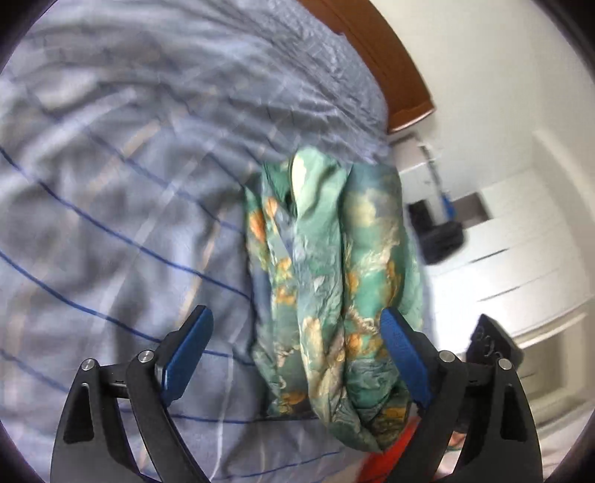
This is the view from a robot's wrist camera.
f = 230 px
What's the range from the camera to the spot at pixel <449, 184>? (in centimetres) A rough figure will do. -> 239 centimetres
Range to the spot at pixel <305, 195>? (in centimetres) A rough figure will do. -> 16 centimetres
Which of the two, the spot at pixel <430, 254> or the spot at pixel <114, 286>, is further from the camera? -> The spot at pixel <430, 254>
What is the distance between the camera and the spot at pixel <367, 113>? (in centimetres) A rough figure will do. -> 123 centimetres
distance camera the spot at pixel <202, 210>
(in centimetres) A rough figure will do. -> 16 centimetres
What depth does the camera see the spot at pixel <280, 125> at? (in centimetres) A rough figure will do. -> 30 centimetres
Distance between the spot at pixel <367, 113> and the spot at pixel <305, 195> please
(in centimetres) A rough figure will do. -> 142 centimetres
